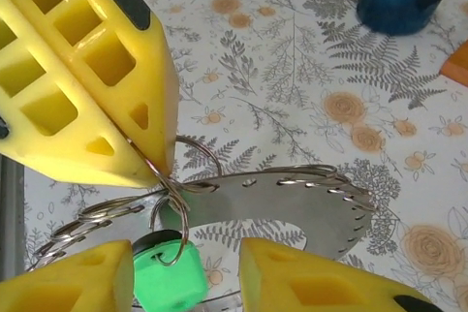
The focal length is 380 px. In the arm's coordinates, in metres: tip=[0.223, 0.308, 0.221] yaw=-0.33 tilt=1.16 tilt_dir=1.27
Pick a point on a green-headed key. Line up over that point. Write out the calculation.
Green-headed key: at (168, 278)
Spot straight below the gripper: (193, 292)
Error right in the image: about -0.007 m
Error up in the image: about 0.003 m
Image right, in the arm's axes = (cos(yaw), sin(yaw)) = (cos(-0.33), sin(-0.33)) = (0.946, -0.324)
Image up, in the arm's axes = (-sin(yaw), cos(yaw)) = (0.324, 0.946)
Move = error right * image right + error up * image up = -0.007 * (0.946, -0.324) + 0.003 * (0.324, 0.946) = (-0.006, 0.005) m
Goal = tip + move = (0.223, 0.308) + (-0.006, 0.005) = (0.217, 0.313) m
Length of the move = sqrt((-0.006)^2 + 0.005^2) = 0.008 m
Already lined up (within 0.02 m)? 0.008 < 0.02, so yes
